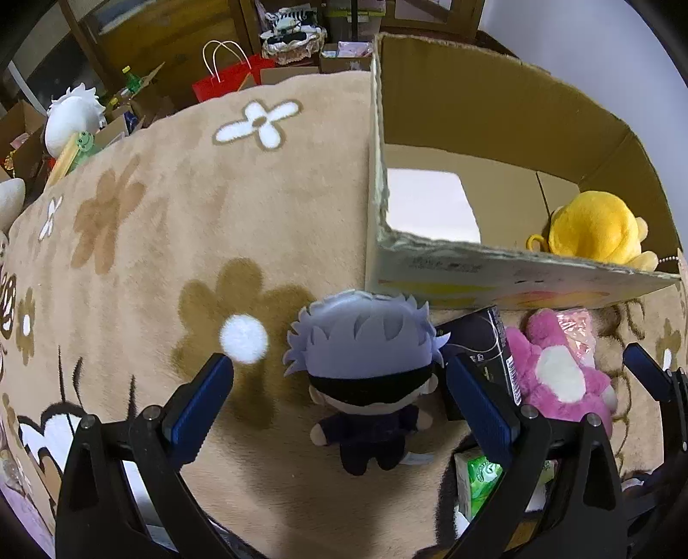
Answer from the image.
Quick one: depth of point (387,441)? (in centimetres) 12.7 cm
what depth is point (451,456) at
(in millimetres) 141 mm
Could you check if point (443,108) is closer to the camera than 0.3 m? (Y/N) Y
